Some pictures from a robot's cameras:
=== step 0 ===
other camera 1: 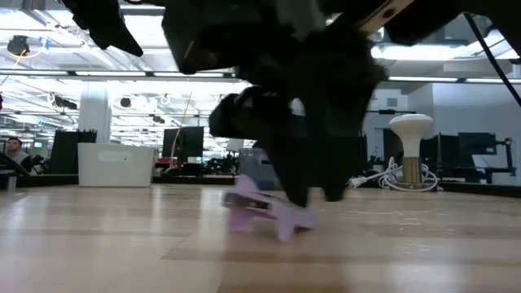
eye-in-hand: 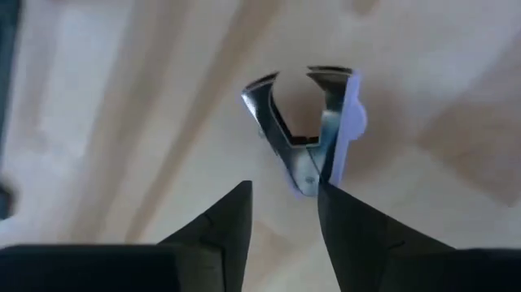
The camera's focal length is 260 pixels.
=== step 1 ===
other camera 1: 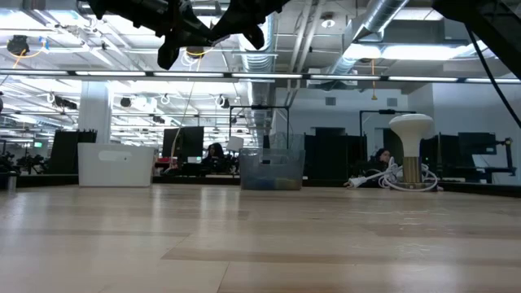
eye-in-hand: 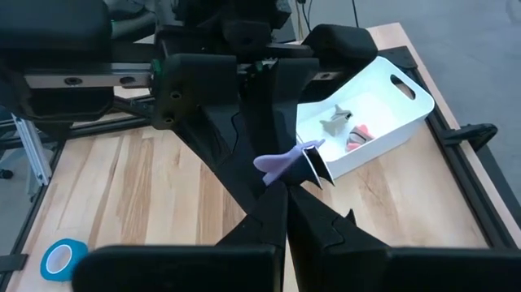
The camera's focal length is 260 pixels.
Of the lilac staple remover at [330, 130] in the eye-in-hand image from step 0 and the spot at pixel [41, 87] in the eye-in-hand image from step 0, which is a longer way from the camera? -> The spot at pixel [41, 87] in the eye-in-hand image from step 0
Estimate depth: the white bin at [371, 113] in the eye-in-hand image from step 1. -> 464 mm
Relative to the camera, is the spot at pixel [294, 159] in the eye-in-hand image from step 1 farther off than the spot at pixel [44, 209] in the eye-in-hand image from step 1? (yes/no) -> No
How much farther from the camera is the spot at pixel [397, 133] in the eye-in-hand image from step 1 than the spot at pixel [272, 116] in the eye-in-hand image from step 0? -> 266 mm
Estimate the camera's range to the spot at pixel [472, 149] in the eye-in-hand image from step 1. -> 400 mm
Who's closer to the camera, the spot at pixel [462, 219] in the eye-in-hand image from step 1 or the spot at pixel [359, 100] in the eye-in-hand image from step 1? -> The spot at pixel [462, 219] in the eye-in-hand image from step 1
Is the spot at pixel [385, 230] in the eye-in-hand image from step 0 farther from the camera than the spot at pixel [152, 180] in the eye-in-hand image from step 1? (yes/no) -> No
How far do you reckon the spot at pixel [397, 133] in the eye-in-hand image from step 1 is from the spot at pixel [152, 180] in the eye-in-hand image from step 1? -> 417 mm
